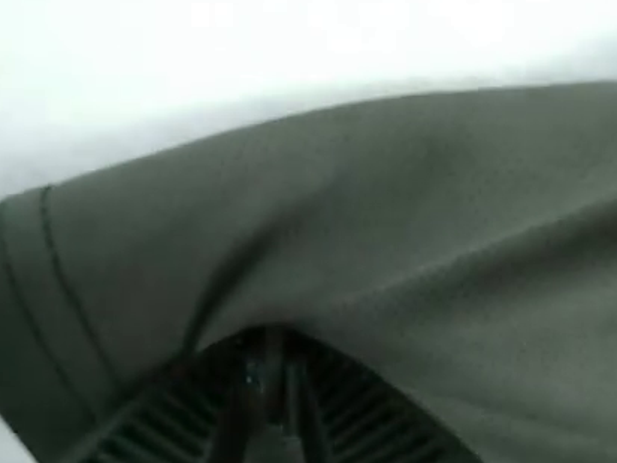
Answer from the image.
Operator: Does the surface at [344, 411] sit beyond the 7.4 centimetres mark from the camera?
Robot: Yes
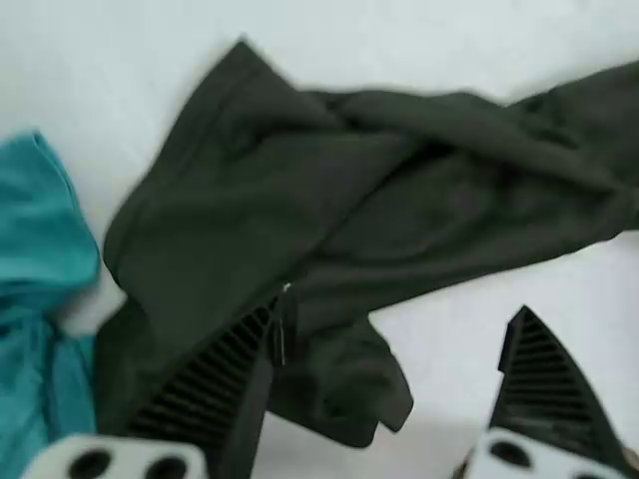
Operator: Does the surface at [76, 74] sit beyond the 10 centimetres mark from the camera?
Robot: Yes
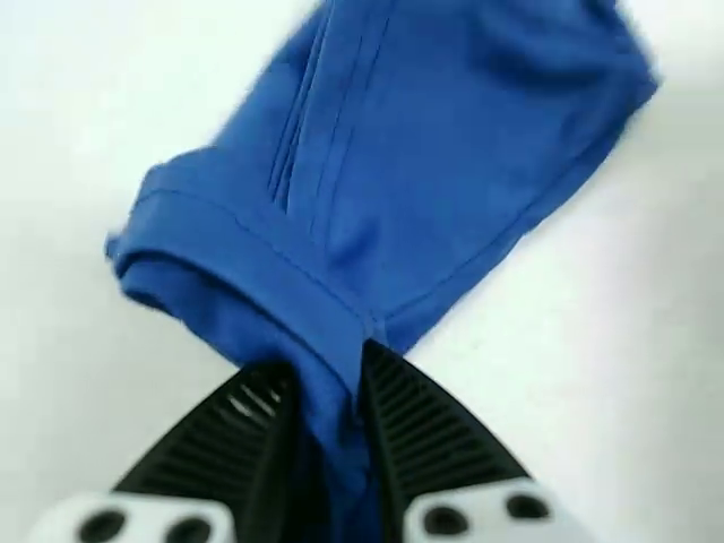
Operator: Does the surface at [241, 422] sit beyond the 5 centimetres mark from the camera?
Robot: Yes
